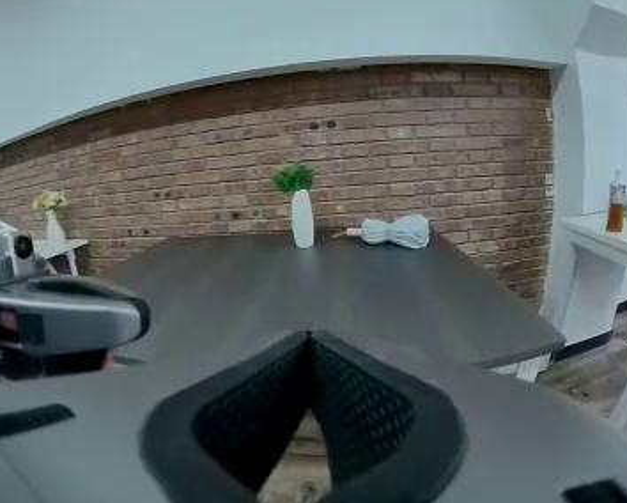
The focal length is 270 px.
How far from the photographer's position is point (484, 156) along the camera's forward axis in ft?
3.318

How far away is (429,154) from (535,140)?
0.557m

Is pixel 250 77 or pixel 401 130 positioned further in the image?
pixel 401 130

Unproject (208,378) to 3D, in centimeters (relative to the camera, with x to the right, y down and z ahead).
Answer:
(-2.8, 3.5, 6.9)

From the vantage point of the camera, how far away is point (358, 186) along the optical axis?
109.7 centimetres

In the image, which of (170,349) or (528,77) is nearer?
(170,349)

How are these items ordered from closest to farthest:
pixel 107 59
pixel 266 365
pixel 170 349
pixel 266 365, pixel 170 349, pixel 107 59

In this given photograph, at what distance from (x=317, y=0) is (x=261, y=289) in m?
1.043

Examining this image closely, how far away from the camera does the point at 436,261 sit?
73.9 centimetres

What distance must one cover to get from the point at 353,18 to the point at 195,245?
1111 millimetres

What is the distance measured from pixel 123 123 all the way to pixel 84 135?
30.4 cm

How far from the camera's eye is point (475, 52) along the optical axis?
2.465ft

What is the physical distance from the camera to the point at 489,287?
0.566m

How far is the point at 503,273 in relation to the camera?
3.900 feet

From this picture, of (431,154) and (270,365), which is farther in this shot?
(431,154)

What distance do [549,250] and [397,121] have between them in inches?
40.90

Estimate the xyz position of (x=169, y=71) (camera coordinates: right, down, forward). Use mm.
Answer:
(-602, -715, 859)

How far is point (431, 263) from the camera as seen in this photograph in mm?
737

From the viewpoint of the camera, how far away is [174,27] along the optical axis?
0.793 metres

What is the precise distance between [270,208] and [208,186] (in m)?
0.307

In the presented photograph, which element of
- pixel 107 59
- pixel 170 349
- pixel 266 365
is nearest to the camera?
pixel 266 365

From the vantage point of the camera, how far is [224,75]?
0.863 meters

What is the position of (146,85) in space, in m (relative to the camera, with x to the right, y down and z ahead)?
(-0.721, -0.675, 0.883)
